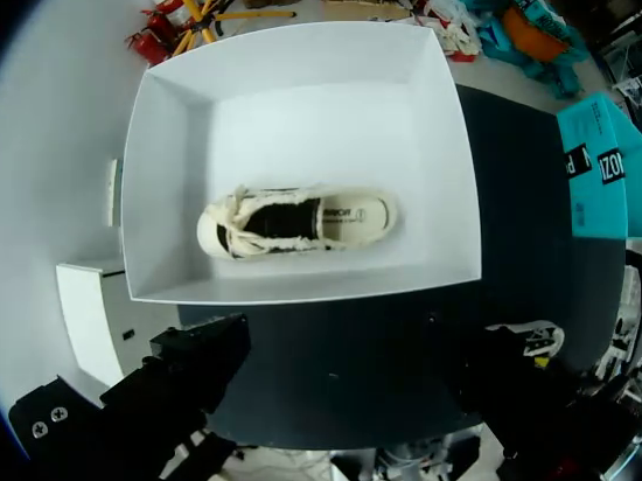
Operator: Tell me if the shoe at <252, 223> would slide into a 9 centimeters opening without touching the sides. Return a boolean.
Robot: True
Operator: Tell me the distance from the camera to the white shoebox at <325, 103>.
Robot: 34.0 centimeters.
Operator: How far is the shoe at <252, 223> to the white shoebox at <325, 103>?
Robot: 21.2 centimeters.
